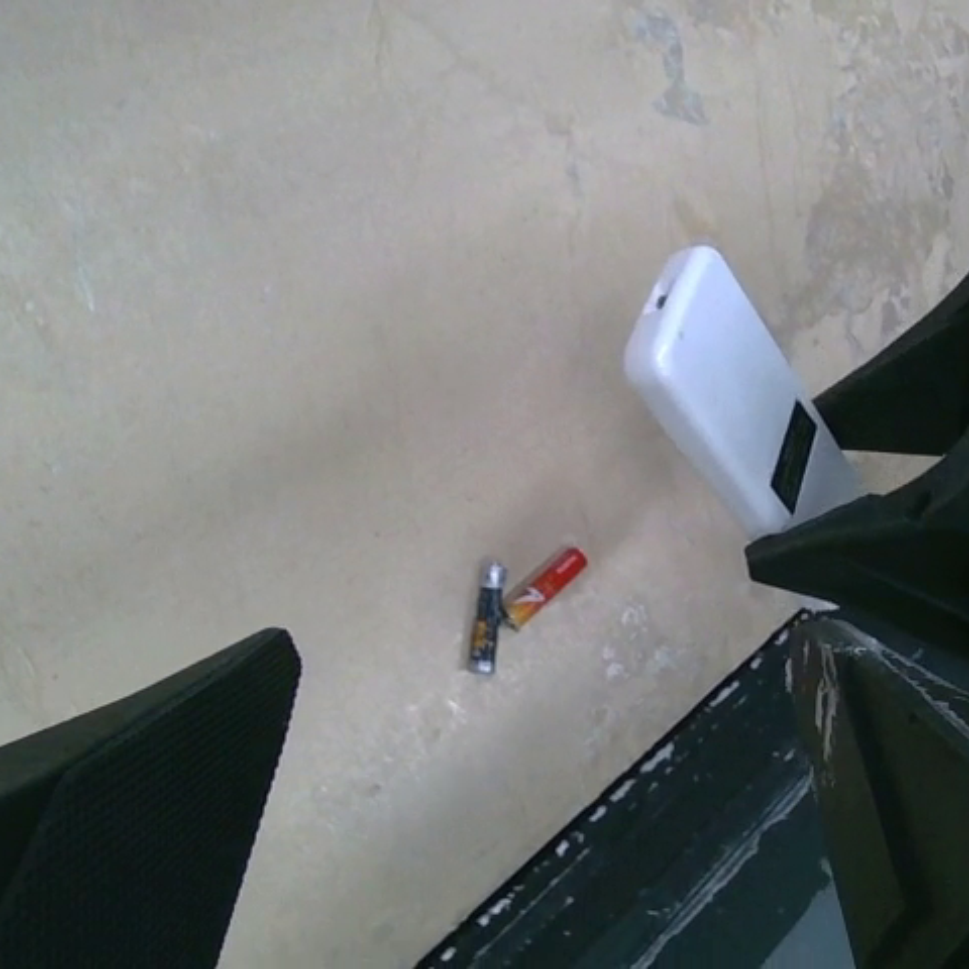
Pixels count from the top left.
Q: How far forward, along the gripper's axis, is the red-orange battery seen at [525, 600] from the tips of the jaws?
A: Roughly 0.117 m.
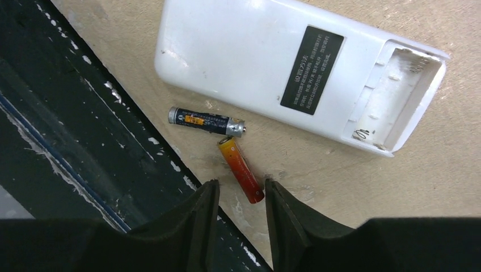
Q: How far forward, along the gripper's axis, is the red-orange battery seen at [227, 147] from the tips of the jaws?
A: Roughly 0.010 m.
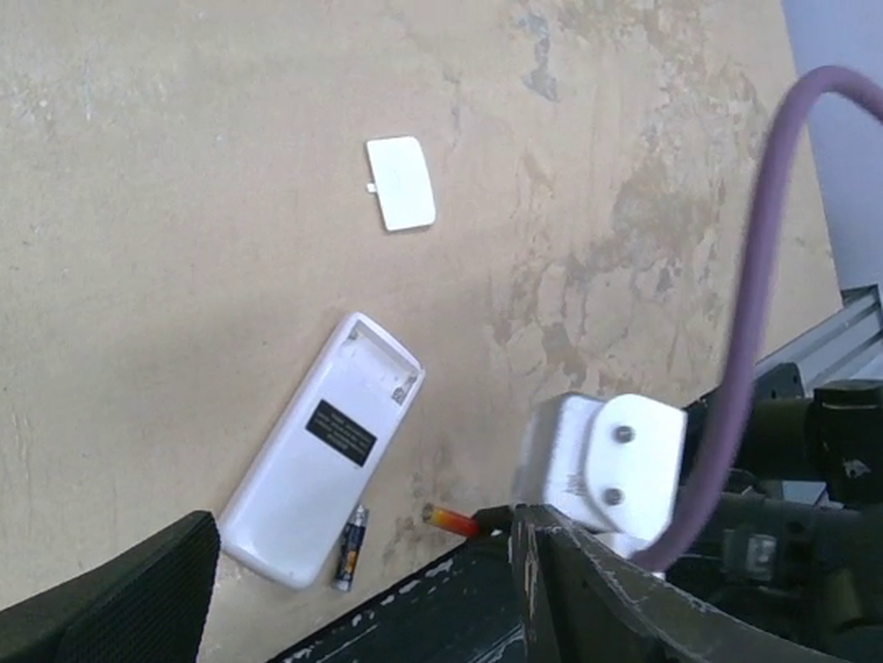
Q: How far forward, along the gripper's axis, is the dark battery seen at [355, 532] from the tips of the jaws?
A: Roughly 0.105 m.
